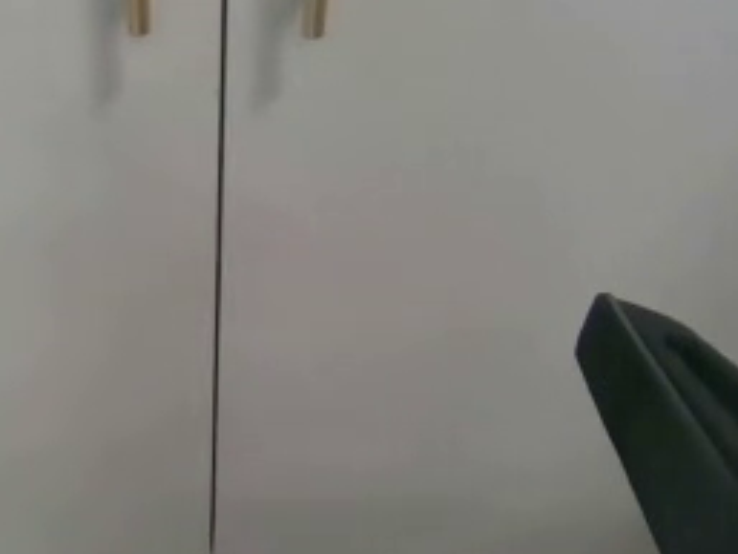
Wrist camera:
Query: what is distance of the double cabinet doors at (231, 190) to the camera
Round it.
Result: approximately 51 centimetres
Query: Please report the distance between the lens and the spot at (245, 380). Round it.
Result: approximately 60 centimetres
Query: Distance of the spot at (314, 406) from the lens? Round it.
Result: approximately 62 centimetres
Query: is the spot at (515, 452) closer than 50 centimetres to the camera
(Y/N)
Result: N
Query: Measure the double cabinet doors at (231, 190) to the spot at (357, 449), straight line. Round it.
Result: approximately 23 centimetres
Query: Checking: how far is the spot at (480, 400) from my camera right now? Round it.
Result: approximately 64 centimetres
